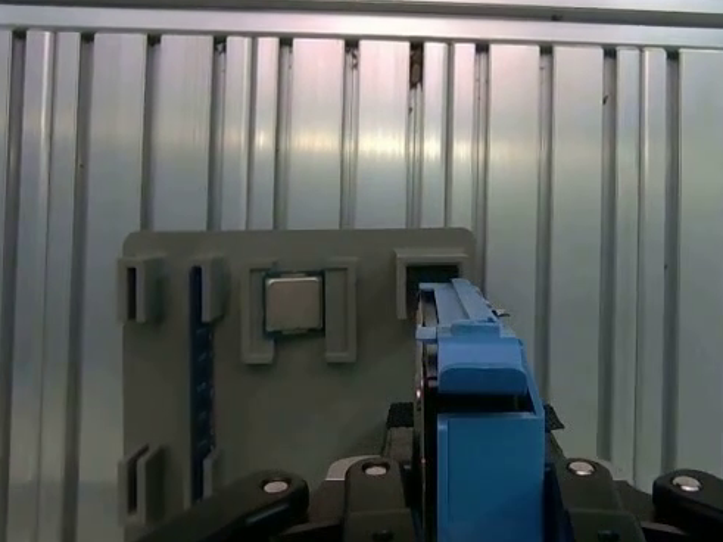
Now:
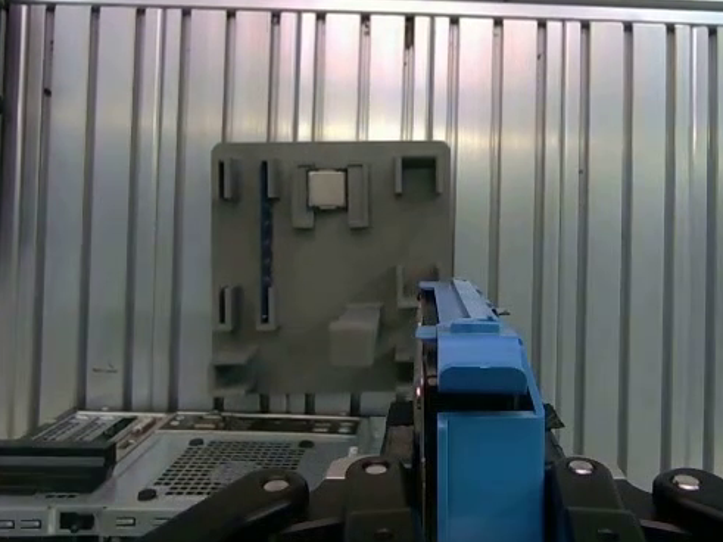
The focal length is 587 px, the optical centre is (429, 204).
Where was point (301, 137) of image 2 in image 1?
[257, 219]
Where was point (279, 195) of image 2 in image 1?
[222, 313]
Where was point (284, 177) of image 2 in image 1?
[231, 285]
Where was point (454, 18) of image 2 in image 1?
[481, 44]
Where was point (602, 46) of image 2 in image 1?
[698, 85]
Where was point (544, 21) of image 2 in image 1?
[612, 48]
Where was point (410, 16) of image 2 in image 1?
[417, 42]
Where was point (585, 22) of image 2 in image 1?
[672, 51]
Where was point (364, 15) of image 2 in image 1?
[350, 40]
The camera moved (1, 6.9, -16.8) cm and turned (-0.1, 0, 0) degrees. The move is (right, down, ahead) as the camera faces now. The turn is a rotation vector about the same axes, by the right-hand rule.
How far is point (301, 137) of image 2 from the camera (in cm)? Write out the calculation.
In image 1: (257, 219)
Lens distortion: small
Corrected for the turn = (257, 219) rotated by (0.1, 0, 0) degrees = (257, 218)
Disparity in y = 218 - 137 = 81 px
Pixels from centre = 218 - 204 = 14 px
Depth = (focal length * move down - pixels from centre * move ahead) / disparity = (587 * 6.9 - 14 * (-16.8)) / 81 = (4050.3 - (-235.2)) / 81 = 4285.5 / 81 = 52.9 cm
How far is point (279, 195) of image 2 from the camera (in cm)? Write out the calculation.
In image 1: (222, 313)
Lens distortion: small
Corrected for the turn = (222, 313) rotated by (0.1, 0, 0) degrees = (222, 312)
Disparity in y = 312 - 195 = 117 px
Pixels from centre = 312 - 204 = 108 px
Depth = (focal length * move down - pixels from centre * move ahead) / disparity = (587 * 6.9 - 108 * (-16.8)) / 117 = (4050.3 - (-1814.4)) / 117 = 5864.7 / 117 = 50.1 cm
